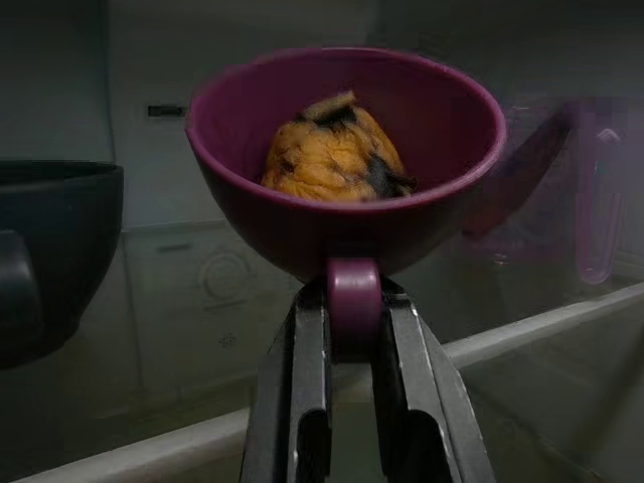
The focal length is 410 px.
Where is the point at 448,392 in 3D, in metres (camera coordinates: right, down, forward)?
(0.021, 0.026, 0.070)

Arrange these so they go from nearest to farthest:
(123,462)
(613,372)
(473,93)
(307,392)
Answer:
1. (307,392)
2. (123,462)
3. (473,93)
4. (613,372)

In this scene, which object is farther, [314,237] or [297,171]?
[297,171]

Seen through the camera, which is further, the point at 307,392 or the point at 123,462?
the point at 123,462

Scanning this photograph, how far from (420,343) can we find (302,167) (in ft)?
0.240

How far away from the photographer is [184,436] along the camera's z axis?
0.332 feet

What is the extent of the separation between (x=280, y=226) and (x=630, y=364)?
1.046 ft

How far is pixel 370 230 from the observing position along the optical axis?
3.51 inches

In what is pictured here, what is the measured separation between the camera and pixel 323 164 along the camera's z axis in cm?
13.3

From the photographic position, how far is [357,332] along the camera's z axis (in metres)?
0.085

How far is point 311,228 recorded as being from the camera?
9.0 cm

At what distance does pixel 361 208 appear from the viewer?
84 mm

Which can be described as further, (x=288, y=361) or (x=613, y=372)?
(x=613, y=372)

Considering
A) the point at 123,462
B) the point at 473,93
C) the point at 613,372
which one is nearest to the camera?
the point at 123,462

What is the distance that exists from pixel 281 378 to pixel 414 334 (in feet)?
0.088

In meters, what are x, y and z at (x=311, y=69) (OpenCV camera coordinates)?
(-0.006, -0.068, 0.163)

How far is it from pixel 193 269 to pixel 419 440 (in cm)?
36.4

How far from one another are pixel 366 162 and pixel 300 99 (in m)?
0.046

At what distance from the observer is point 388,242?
0.095 meters

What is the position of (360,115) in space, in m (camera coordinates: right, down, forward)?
(0.013, -0.046, 0.150)

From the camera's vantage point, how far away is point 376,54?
0.160m

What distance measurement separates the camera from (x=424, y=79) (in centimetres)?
15.0
